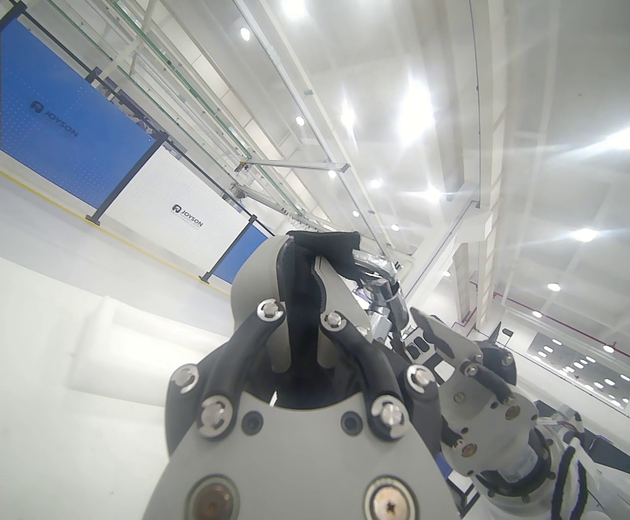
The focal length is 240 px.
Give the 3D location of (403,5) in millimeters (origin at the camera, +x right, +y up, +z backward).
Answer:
(1209, 3156, -2660)

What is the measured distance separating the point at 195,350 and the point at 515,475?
0.531 meters

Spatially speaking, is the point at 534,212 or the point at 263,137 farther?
the point at 263,137

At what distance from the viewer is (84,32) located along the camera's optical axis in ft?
12.646

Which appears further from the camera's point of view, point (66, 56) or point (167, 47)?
point (167, 47)

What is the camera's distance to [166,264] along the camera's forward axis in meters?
2.891

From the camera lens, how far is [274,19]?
3257 mm

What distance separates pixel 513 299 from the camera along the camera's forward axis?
20.240 ft

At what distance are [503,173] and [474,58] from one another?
6.543 feet

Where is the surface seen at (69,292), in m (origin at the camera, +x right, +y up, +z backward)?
(-0.407, -0.055, -0.382)

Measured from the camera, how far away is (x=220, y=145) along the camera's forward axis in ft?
20.920

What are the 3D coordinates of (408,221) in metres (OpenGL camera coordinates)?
(2.536, 0.949, -5.803)

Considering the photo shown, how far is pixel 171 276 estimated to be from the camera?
2.687 metres

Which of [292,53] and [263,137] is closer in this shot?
[292,53]

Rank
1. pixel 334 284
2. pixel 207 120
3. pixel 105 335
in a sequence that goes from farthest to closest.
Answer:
pixel 207 120
pixel 105 335
pixel 334 284

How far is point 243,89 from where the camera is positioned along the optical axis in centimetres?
514.0

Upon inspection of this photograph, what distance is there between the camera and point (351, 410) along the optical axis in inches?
2.58

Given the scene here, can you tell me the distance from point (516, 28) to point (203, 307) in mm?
4789

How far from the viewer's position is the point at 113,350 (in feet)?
0.956

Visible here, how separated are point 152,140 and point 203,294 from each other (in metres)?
1.794

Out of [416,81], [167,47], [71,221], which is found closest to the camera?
[71,221]

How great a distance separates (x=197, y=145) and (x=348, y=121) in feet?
13.021

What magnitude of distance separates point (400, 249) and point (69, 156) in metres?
6.710
